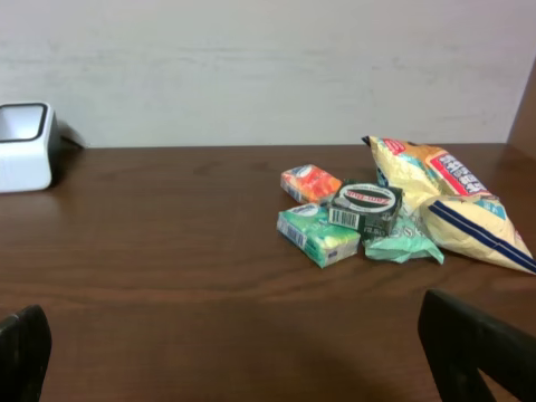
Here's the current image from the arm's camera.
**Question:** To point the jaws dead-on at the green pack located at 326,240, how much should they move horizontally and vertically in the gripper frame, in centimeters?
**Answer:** To line the gripper up with the green pack located at 326,240 in its own frame, it should move 9.8 cm to the right and 11.4 cm down.

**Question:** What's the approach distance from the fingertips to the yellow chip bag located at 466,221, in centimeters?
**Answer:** The along-axis distance from the fingertips to the yellow chip bag located at 466,221 works out to 23.0 cm.

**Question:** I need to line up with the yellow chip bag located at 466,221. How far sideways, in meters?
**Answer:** The left-right offset of the yellow chip bag located at 466,221 with respect to the end effector is 0.226 m to the right.

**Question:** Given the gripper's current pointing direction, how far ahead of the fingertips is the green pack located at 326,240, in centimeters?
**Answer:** Only counting the approach direction, the green pack located at 326,240 is forward of the fingertip plane by 23.7 cm.

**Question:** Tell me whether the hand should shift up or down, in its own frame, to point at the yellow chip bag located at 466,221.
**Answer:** For pointing at the yellow chip bag located at 466,221, the required vertical shift in the end effector's frame is down.

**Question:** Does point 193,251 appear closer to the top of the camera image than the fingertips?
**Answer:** Yes.

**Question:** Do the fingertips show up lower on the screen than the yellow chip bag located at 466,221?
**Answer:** Yes.

